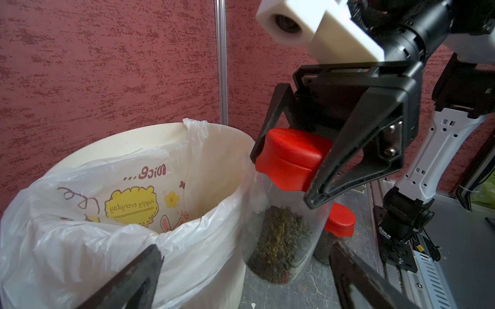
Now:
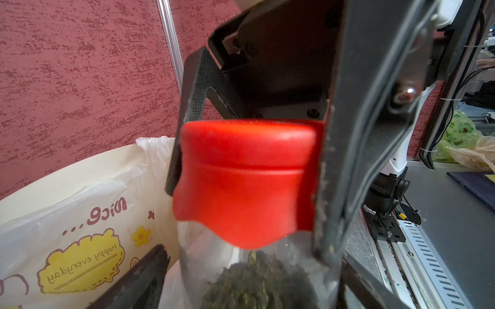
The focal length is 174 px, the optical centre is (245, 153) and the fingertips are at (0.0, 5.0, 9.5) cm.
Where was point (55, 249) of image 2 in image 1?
[117, 189]
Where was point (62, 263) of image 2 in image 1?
[119, 201]
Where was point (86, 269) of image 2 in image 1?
[132, 211]
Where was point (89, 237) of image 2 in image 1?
[138, 188]
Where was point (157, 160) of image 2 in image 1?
[196, 139]
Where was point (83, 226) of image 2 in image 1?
[136, 178]
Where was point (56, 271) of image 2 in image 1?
[115, 205]
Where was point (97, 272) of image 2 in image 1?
[139, 216]
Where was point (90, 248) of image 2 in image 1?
[136, 196]
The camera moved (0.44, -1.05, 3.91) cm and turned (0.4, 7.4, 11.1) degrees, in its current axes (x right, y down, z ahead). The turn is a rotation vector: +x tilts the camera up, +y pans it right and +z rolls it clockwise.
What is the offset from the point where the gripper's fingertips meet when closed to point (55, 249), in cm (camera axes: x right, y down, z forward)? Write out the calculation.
Match in image 1: (117, 189)
Lens distortion: small
With the camera's turn undone = (117, 189) rotated by (-0.4, -7.4, -11.1) degrees = (89, 223)
Parallax in x = 89 - 55 = 34 px
Pixels from centre = 89 - 245 = -156 px
Depth = (focal length * move right - pixels from centre * move ahead) / parallax = (174 * 0.44 - (-156) * 3.91) / 34 = (76.56 - (-609.96)) / 34 = 686.52 / 34 = 20.2 cm
Right of the camera ≈ -22.2 cm
Down from the camera ≈ 10.5 cm
Offset = (right, down, depth) - fingertips = (-22.2, 10.5, 20.2) - (0.0, 5.0, 9.5) = (-22.2, 5.5, 10.7) cm
Would closing now pinch that exact spot? no
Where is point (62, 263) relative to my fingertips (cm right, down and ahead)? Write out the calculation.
Match in image 1: (119, 201)
Lens distortion: small
With the camera's turn undone = (119, 201) rotated by (-0.4, -7.4, -11.1) degrees = (94, 236)
Parallax in x = 94 - 62 = 32 px
Pixels from centre = 94 - 245 = -151 px
Depth = (focal length * move right - pixels from centre * move ahead) / parallax = (174 * 0.44 - (-151) * 3.91) / 32 = (76.56 - (-590.41)) / 32 = 666.97 / 32 = 20.8 cm
Right of the camera ≈ -22.0 cm
Down from the camera ≈ 12.4 cm
Offset = (right, down, depth) - fingertips = (-22.0, 12.4, 20.8) - (0.0, 5.0, 9.5) = (-22.0, 7.4, 11.3) cm
Would closing now pinch that exact spot? no
